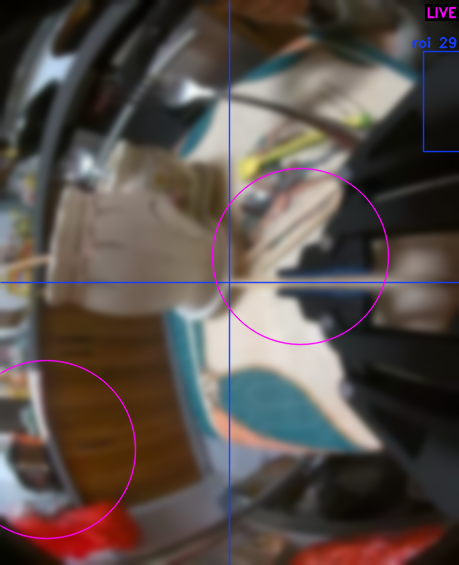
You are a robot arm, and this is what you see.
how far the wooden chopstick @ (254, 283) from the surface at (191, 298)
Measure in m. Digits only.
0.063
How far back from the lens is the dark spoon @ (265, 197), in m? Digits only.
0.183
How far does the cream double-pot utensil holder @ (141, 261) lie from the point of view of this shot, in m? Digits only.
0.125
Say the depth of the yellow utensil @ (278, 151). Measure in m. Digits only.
0.169
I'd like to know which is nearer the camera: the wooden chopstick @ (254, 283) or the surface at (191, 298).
wooden chopstick @ (254, 283)
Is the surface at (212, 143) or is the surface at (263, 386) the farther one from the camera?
surface at (212, 143)
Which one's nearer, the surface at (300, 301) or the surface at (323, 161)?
surface at (300, 301)
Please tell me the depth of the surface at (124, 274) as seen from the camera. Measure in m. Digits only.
0.120
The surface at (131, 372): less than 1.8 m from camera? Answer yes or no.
yes
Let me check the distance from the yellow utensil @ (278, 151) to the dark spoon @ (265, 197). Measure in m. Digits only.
0.047
